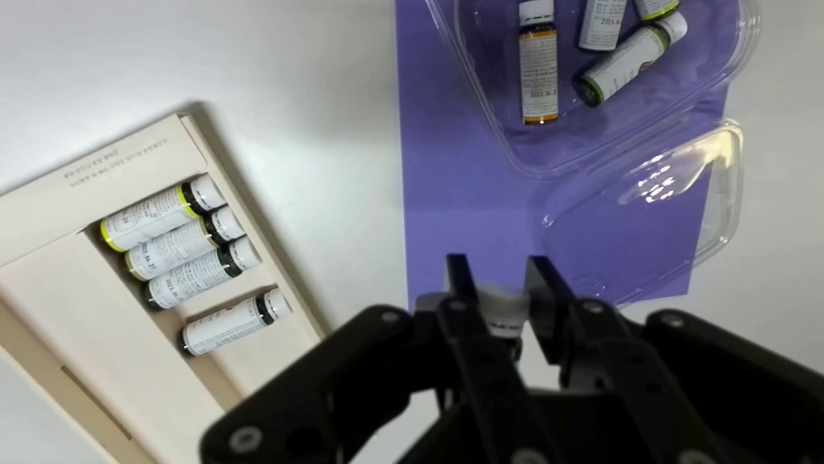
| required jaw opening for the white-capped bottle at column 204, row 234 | 2.2cm |
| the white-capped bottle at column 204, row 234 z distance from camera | 30.7cm |
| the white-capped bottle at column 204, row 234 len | 7.7cm |
